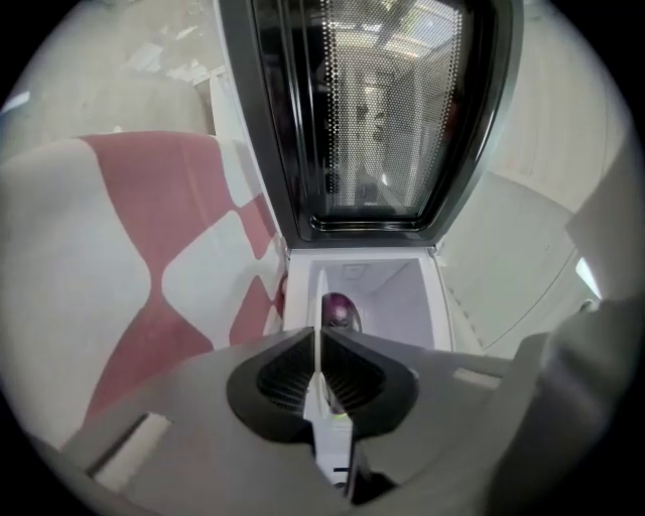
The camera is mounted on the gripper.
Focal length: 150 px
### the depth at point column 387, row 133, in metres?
0.105 meters

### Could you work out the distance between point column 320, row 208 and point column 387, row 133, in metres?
0.101 meters

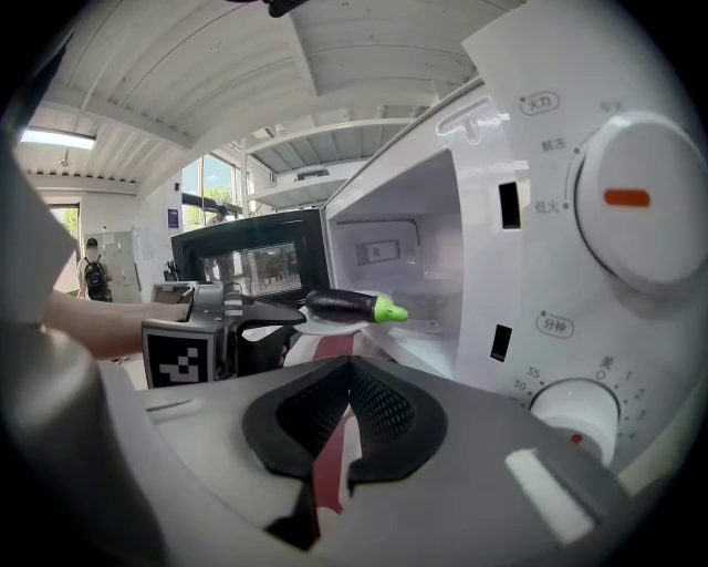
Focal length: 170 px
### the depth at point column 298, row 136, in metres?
1.024 meters

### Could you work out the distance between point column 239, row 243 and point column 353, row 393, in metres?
0.343 meters

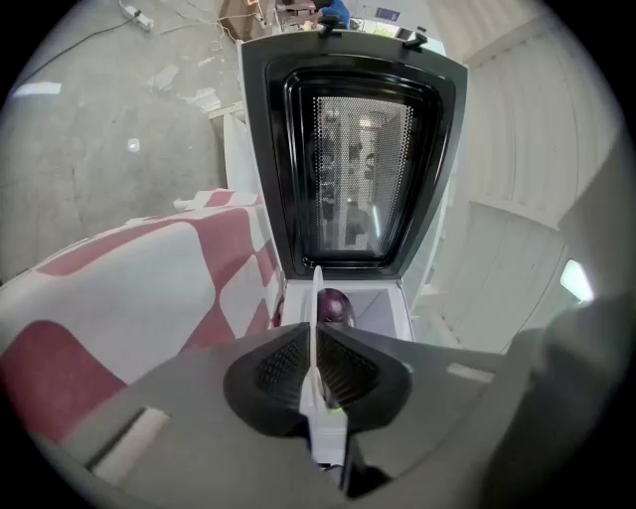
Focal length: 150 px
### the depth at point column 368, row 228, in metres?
0.212 meters

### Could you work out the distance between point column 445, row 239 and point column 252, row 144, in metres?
2.347 meters

